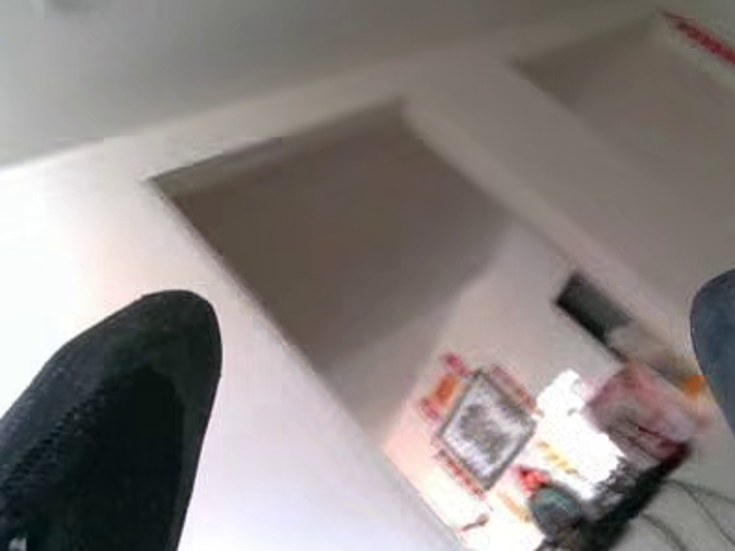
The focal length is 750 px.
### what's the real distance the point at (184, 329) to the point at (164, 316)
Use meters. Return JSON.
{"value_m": 0.003}

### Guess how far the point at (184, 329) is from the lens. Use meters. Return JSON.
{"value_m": 0.090}

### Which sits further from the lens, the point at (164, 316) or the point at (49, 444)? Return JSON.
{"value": "point at (164, 316)"}

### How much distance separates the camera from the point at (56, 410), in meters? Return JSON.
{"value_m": 0.072}

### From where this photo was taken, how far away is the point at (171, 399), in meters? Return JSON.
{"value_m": 0.083}

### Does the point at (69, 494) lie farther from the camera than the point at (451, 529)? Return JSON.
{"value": false}

